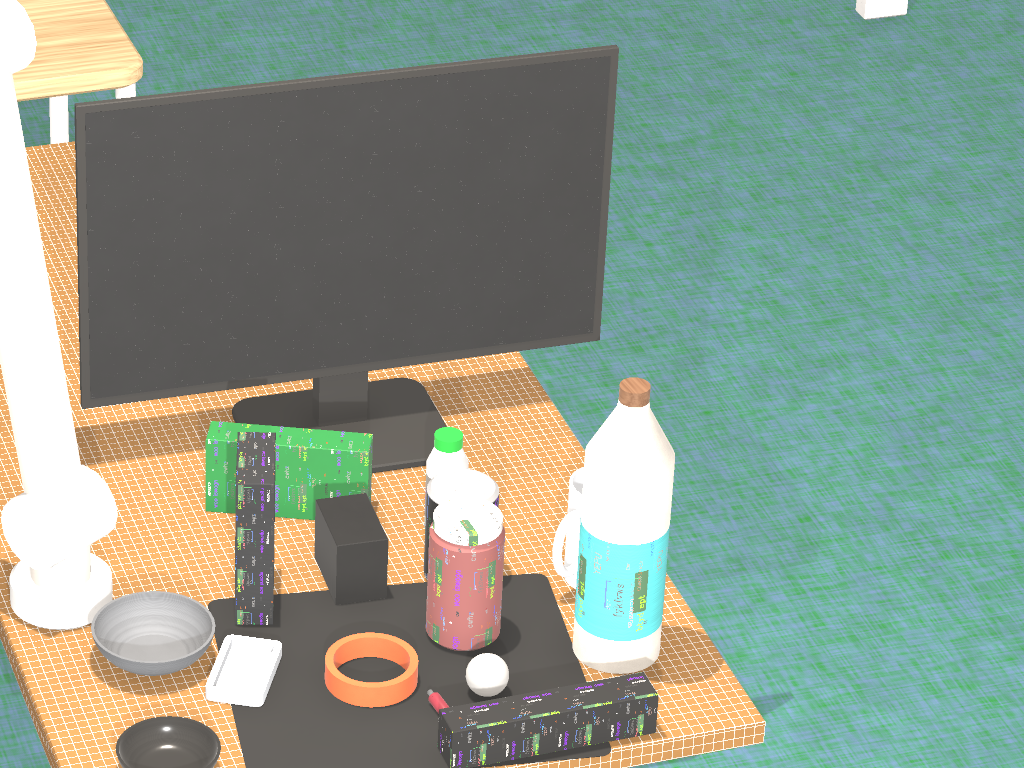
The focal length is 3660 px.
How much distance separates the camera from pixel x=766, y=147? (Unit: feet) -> Estimated at 19.5 ft.
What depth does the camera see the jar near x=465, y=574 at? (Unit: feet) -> 11.9 ft.
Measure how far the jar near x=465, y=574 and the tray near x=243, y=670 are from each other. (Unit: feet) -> It's about 0.8 ft.
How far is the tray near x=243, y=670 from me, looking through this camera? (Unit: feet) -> It's 11.9 ft away.
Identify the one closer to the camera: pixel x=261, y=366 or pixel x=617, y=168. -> That would be pixel x=261, y=366.
